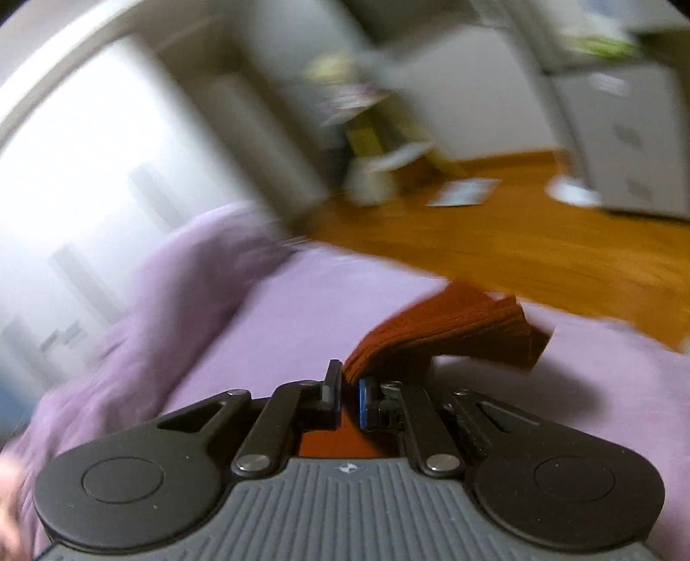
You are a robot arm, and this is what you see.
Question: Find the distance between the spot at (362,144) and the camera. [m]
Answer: Close to 1.959 meters.

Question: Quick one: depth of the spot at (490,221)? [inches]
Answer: The spot at (490,221) sits about 51.7 inches away.

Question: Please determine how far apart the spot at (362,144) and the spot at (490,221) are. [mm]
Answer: roughly 1063 millimeters

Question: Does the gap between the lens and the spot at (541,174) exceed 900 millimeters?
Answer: yes

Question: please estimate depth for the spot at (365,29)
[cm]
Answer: Looks like 143.4 centimeters.

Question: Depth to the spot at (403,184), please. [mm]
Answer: Depth: 1939 millimeters.

